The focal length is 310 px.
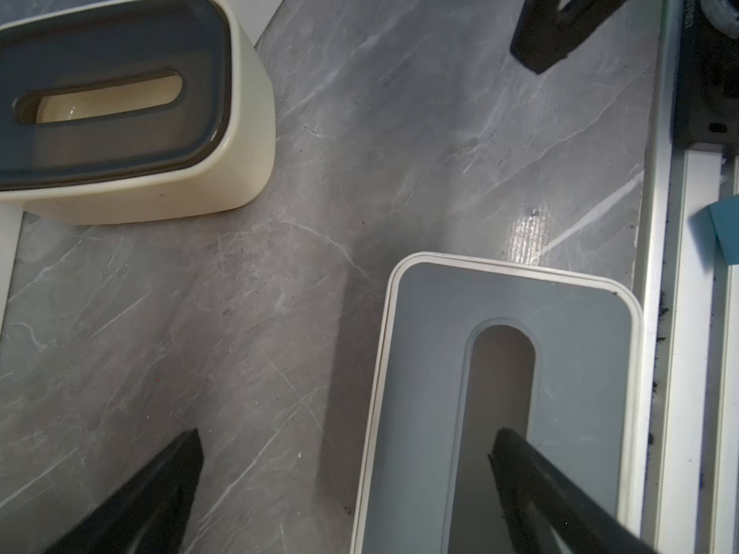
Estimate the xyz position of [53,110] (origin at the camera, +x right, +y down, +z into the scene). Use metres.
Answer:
(-0.211, -0.104, 0.191)

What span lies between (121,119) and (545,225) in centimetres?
28.4

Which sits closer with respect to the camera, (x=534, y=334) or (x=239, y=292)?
(x=534, y=334)

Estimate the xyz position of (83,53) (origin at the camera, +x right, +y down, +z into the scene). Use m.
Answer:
(-0.189, -0.138, 0.189)

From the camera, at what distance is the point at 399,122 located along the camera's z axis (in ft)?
0.79

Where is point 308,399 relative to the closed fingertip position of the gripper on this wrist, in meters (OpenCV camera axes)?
(-0.038, 0.034, 0.127)

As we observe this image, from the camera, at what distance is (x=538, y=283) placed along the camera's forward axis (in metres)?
0.17

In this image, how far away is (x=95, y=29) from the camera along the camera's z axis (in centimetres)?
18.9

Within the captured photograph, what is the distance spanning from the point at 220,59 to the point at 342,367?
0.20m

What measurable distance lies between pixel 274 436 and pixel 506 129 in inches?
10.62

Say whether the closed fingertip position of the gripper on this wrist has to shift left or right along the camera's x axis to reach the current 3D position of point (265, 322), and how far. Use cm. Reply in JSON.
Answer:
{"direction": "left", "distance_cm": 7.3}

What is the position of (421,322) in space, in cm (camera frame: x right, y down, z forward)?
(2.6, 2.2, 16.4)

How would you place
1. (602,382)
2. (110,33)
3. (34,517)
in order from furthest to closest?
(34,517), (110,33), (602,382)

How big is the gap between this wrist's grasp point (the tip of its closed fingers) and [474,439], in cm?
8.9

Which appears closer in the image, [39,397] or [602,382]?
[602,382]

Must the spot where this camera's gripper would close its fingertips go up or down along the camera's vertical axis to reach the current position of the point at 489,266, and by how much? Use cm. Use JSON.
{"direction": "up", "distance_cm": 5.4}

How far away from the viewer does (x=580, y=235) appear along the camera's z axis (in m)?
0.22

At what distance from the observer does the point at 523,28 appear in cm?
11.5

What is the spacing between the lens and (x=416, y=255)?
16.8 cm

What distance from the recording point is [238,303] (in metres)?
0.23

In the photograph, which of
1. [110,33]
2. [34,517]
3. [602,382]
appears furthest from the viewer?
[34,517]

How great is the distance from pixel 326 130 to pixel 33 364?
30.1cm

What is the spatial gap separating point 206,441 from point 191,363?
5.5 centimetres

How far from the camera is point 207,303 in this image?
0.23 metres

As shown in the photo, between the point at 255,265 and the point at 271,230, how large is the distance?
0.094ft

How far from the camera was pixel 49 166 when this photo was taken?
17.8 cm
